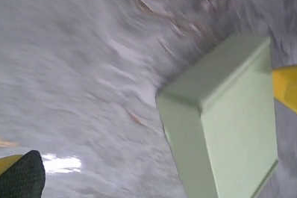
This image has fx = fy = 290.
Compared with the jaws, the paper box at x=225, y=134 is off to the right.
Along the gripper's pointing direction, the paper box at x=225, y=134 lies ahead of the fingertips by 111 millimeters.
